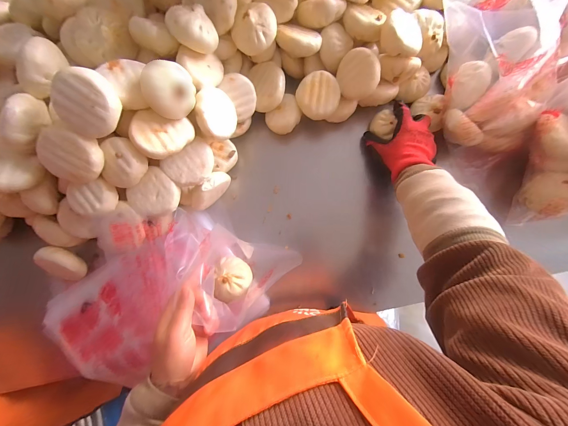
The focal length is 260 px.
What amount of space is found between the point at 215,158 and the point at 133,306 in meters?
0.310

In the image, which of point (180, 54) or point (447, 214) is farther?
point (180, 54)

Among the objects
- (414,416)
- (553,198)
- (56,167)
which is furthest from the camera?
(553,198)

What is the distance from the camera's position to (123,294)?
18.25 inches

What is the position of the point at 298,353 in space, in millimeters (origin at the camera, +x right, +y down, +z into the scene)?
(12, 117, 214)

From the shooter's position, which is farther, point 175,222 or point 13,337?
point 13,337

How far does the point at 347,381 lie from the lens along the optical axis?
0.187 meters

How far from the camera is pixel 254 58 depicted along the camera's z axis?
1.548 feet

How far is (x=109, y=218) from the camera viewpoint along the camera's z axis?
403 millimetres

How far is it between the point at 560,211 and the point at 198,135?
0.595 meters

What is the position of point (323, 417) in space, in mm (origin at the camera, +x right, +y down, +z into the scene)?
(26, 136, 170)

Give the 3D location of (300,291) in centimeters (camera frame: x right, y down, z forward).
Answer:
(3.8, 17.8, 58.4)

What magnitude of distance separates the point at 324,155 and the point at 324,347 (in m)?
0.441

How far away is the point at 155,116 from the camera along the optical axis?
0.371 m

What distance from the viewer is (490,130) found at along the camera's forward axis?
43.8cm

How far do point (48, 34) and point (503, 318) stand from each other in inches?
29.58

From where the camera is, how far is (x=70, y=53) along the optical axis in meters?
0.402

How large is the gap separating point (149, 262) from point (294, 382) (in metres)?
0.357

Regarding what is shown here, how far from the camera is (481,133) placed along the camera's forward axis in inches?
17.06

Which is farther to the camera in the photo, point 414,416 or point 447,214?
point 447,214

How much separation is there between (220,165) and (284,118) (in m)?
0.149

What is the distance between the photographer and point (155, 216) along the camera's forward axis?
0.423 metres

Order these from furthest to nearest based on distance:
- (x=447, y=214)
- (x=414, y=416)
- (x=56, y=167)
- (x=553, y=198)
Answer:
(x=553, y=198) > (x=56, y=167) > (x=447, y=214) > (x=414, y=416)
